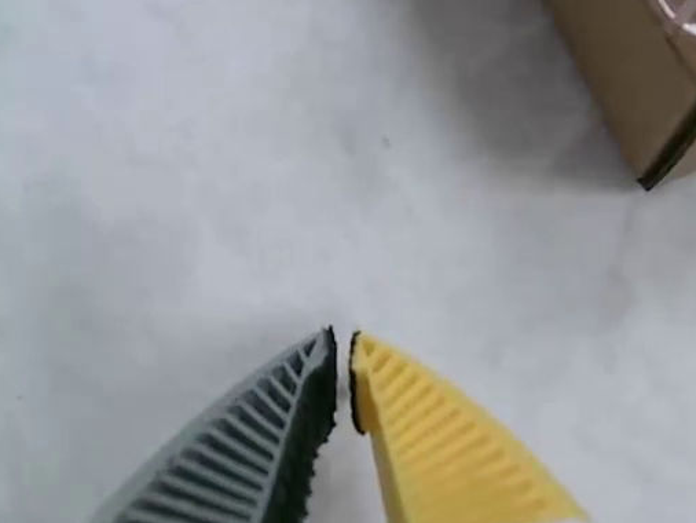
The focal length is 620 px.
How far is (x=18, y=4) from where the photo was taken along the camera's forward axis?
18.3 centimetres

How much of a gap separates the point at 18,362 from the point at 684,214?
0.165 metres

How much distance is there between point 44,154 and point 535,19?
5.24 inches

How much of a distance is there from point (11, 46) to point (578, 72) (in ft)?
0.510

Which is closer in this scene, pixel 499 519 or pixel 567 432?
pixel 499 519

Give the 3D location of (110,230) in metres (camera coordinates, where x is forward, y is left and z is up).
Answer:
(0.165, 0.061, 0.008)

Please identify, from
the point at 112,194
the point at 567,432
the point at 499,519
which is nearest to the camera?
the point at 499,519

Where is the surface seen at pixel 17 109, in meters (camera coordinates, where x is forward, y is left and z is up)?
(0.177, 0.092, 0.042)

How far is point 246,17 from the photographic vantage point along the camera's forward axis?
0.541 ft

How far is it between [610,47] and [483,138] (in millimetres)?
35

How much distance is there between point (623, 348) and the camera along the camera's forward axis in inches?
5.14

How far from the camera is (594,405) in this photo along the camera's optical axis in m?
0.130

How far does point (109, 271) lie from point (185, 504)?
0.301 feet

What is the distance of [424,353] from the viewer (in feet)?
0.461

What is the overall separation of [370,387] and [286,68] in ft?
0.290

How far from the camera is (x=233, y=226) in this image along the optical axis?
0.157m

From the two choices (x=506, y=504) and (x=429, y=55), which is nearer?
(x=506, y=504)

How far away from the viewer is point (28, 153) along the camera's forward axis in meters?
0.174

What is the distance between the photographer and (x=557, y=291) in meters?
0.136

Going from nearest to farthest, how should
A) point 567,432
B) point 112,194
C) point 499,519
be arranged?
point 499,519 → point 567,432 → point 112,194

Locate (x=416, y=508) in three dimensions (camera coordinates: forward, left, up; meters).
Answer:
(0.086, -0.009, -0.034)

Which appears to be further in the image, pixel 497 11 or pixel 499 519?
pixel 497 11

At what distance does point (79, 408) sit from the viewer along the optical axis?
159 mm
